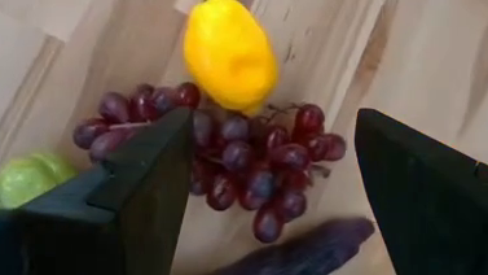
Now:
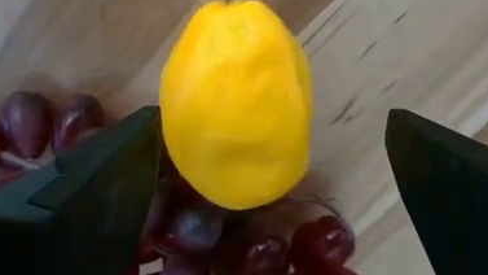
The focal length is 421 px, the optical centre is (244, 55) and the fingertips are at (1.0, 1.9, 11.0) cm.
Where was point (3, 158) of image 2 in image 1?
[111, 128]
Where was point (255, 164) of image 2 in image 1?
[251, 65]
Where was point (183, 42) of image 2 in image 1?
[190, 29]
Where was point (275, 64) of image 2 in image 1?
[242, 17]
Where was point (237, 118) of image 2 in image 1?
[234, 46]
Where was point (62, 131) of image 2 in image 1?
[141, 106]
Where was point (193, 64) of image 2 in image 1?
[201, 33]
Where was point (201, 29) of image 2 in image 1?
[199, 14]
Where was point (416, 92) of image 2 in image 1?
[322, 31]
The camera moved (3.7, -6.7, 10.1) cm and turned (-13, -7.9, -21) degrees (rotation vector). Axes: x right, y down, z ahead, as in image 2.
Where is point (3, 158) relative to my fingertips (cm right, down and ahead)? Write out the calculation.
In image 1: (111, 128)
Lens distortion: small
Corrected for the turn = (111, 128) rotated by (13, 7.9, 21) degrees = (172, -7)
Parallax in x = 172 - 3 = 169 px
Pixels from centre = 172 - 244 = -72 px
Depth = (focal length * move right - pixels from centre * move ahead) / parallax = (421 * 3.7 - (-72) * 10.1) / 169 = (1557.7 - (-727.2)) / 169 = 2284.9 / 169 = 13.5 cm
Right of the camera = (x - centre x) * depth / focal length = (3 - 244) * 13.5 / 421 = -7.7 cm
Down from the camera = (y - centre y) * depth / focal length = (158 - 55) * 13.5 / 421 = 3.3 cm
From the fingertips = (right, down, depth) - fingertips = (-7.7, 3.3, 13.5) - (1.0, 1.9, 11.0) = (-8.7, 1.4, 2.5) cm
If I closed now, would that point be between the fingertips? no
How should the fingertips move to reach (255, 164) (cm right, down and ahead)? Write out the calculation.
In image 1: (251, 65)
Lens distortion: small
Corrected for the turn = (251, 65) rotated by (13, 7.9, 21) degrees = (323, -17)
Parallax in y = -17 - 164 = -181 px
Pixels from centre = -17 - 55 = -72 px
Depth = (focal length * move down - pixels from centre * move ahead) / parallax = (421 * (-6.7) - (-72) * 10.1) / (-181) = (-2820.7 - (-727.2)) / (-181) = -2093.5 / (-181) = 11.6 cm
Right of the camera = (x - centre x) * depth / focal length = (255 - 244) * 11.6 / 421 = 0.3 cm
Down from the camera = (y - centre y) * depth / focal length = (164 - 55) * 11.6 / 421 = 3.0 cm
From the fingertips = (right, down, depth) - fingertips = (0.3, 3.0, 11.6) - (1.0, 1.9, 11.0) = (-0.7, 1.1, 0.6) cm
If I closed now, would that point be between the fingertips? maybe
